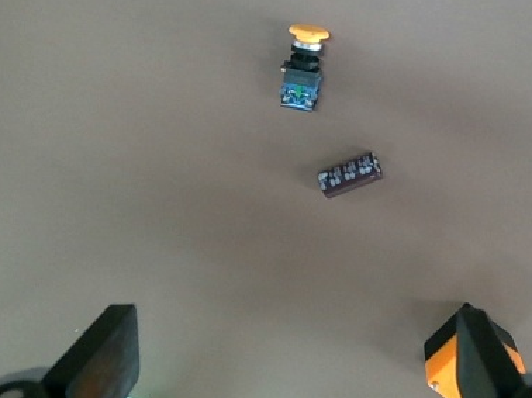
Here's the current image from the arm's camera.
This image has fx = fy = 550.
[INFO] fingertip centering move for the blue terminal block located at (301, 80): 21 millimetres to the left, 59 millimetres up
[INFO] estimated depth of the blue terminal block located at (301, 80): 529 millimetres
